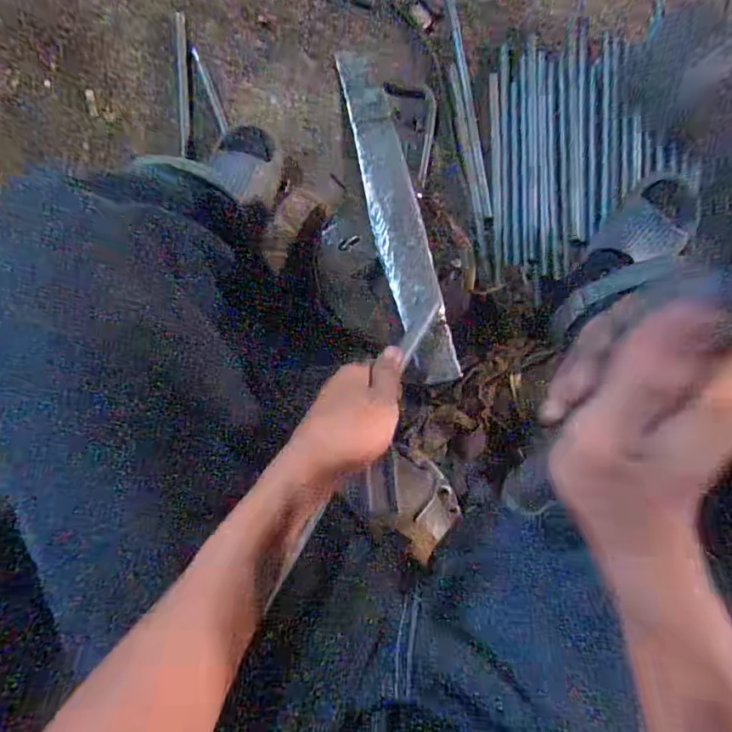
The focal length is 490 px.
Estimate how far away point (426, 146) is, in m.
0.768
